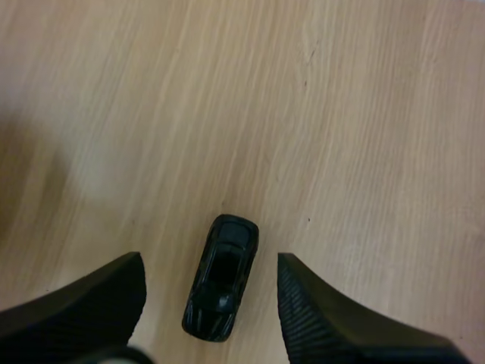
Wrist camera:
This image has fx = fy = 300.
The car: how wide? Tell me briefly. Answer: 2.7 cm
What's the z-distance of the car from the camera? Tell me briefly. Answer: 15.3 cm.
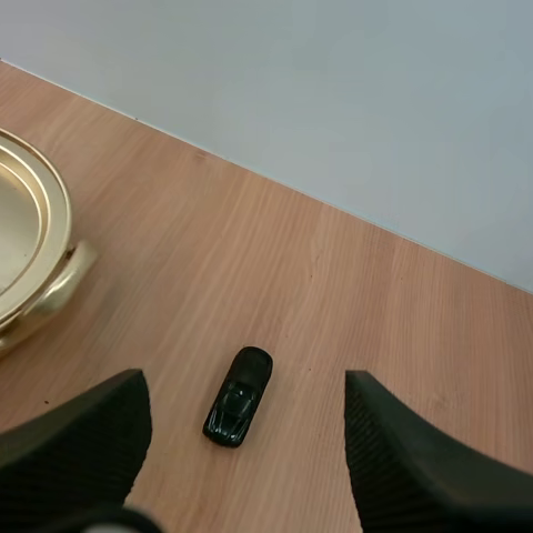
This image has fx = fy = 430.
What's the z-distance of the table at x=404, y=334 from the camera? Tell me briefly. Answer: 37.6 cm.
